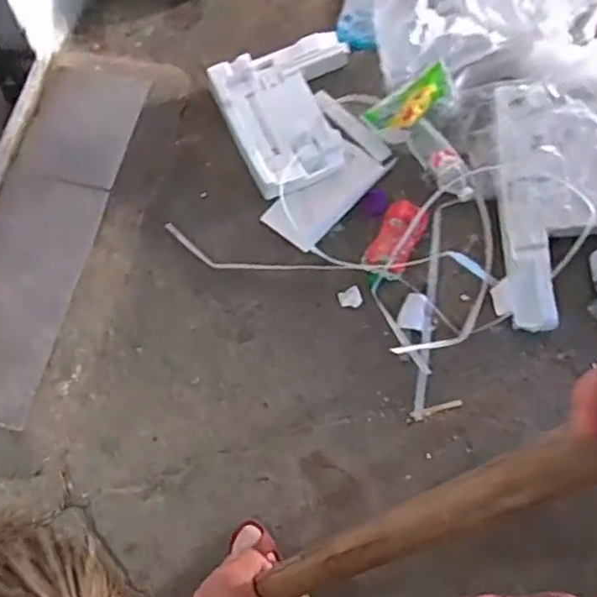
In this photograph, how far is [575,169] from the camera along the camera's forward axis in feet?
4.957

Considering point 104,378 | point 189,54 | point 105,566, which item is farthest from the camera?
point 189,54

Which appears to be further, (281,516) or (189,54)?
(189,54)

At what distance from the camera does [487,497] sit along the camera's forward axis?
30.7 cm

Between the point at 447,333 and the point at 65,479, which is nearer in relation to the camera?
the point at 65,479

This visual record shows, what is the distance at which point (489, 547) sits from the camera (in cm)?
131.8

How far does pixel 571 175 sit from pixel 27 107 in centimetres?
132.7

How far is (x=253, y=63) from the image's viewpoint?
1.608 meters

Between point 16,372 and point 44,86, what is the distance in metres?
0.783

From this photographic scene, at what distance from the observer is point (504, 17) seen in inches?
62.22

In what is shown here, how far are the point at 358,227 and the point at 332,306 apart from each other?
8.01 inches

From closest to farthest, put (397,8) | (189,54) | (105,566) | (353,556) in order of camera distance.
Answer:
(353,556)
(105,566)
(397,8)
(189,54)

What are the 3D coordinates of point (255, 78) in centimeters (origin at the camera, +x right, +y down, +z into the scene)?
(-11.5, -54.0, 159.9)

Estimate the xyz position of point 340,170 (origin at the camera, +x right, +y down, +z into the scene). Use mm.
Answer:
(94, -300, 1533)

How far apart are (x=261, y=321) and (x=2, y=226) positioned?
2.158 feet

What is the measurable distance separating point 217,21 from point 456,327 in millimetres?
1065

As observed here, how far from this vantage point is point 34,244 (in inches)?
55.57

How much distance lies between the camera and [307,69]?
1.613m

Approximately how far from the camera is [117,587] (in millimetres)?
1162

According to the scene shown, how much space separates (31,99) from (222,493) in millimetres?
1129

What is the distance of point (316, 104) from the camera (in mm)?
1587

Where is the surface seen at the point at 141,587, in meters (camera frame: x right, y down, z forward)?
(-0.324, 0.599, 1.167)

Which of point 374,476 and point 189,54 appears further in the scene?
point 189,54
